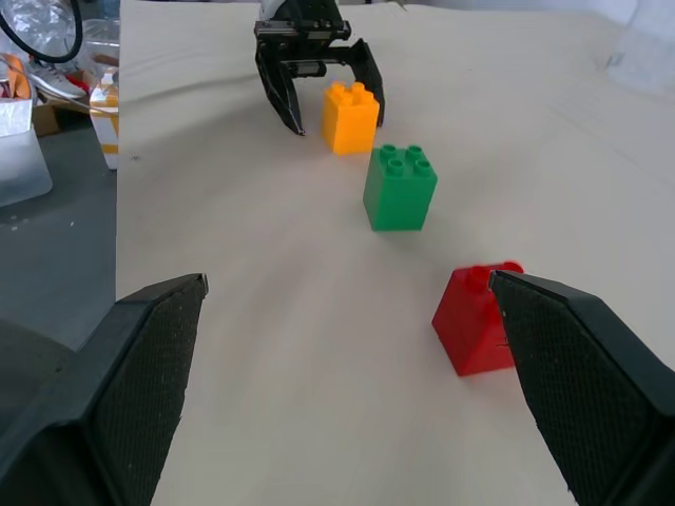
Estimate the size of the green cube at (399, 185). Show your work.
Real span ~ 4.7 cm
Endpoints: (398, 230), (401, 149)
Span in the image = sqrt((401 - 398)**2 + (230 - 149)**2) = 81 px
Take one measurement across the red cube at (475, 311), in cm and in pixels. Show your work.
Real span ~ 4.7 cm
Endpoints: (469, 373), (481, 265)
Span in the image = sqrt((481 - 469)**2 + (373 - 265)**2) = 109 px
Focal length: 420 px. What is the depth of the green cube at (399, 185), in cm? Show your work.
Depth = focal length * real span / span in the image = 420 * 4.7 / 81 = 24.4 cm
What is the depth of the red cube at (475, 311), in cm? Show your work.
Depth = focal length * real span / span in the image = 420 * 4.7 / 109 = 18.1 cm
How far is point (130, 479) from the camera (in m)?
0.062
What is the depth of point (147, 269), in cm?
20.9
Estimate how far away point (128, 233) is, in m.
0.227
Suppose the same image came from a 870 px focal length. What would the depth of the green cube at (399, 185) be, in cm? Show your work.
Depth = focal length * real span / span in the image = 870 * 4.7 / 81 = 50.5 cm
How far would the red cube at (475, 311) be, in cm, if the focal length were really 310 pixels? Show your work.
Depth = focal length * real span / span in the image = 310 * 4.7 / 109 = 13.4 cm
